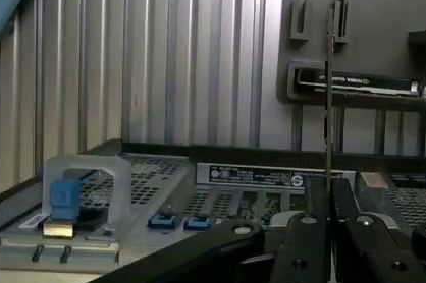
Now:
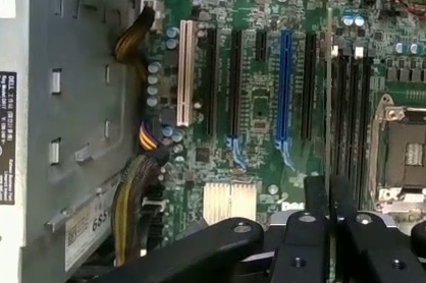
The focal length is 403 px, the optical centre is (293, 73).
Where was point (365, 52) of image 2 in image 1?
hidden
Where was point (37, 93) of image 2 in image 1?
out of view
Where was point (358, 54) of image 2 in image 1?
hidden
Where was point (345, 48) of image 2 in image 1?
hidden
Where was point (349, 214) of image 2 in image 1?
on the gripper
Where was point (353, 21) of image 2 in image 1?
hidden
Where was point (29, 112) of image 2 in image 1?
out of view
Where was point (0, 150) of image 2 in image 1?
out of view
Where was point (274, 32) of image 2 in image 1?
hidden
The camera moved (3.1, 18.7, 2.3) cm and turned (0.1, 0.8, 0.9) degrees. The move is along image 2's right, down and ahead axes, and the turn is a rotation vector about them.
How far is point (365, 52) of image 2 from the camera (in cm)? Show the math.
Match in image 1: hidden, so can't triangulate
Depth ≈ 33.6 cm
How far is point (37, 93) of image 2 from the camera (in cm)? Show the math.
Match in image 1: out of view, so can't triangulate
Depth ≈ 20.0 cm
